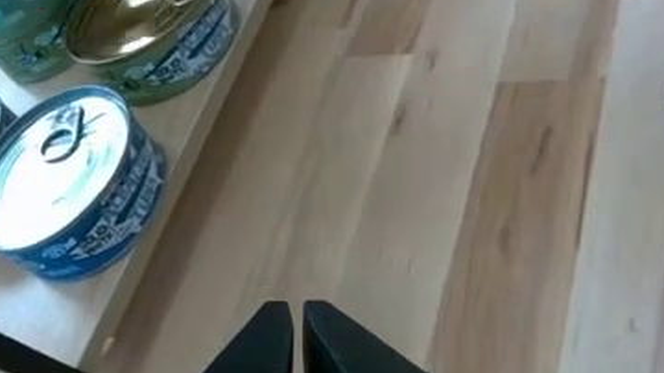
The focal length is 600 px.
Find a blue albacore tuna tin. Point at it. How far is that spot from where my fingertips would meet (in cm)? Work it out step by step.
Where the fingertips would meet: at (302, 332), depth ≈ 11.0 cm
Blue albacore tuna tin: at (65, 191), depth ≈ 24.0 cm
Forward = object depth - fingertip depth = 24.0 - 11.0 = 13.0 cm
Right of the fingertips ≈ -8.3 cm
Down from the fingertips ≈ -3.4 cm
Total distance = √(forward² + right² + down²) = √(13.0² + (-8.3)² + (-3.4)²) = 15.8 cm
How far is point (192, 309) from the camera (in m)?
0.280
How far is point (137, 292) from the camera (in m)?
0.300
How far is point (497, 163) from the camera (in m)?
0.251
